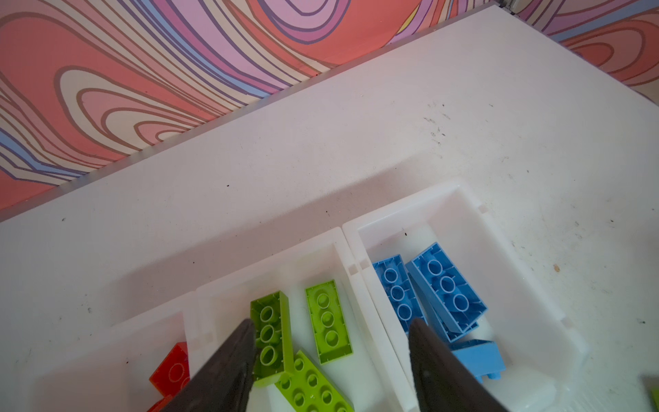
For the lime green lego at [330, 331], the width is 0.031 m.
The camera's distance to the red rectangular plastic brick at [170, 376] comes out to 0.198 m.
From where the picture was taken, the small open-topped white plastic bin at [442, 215] is about 0.240 m away.
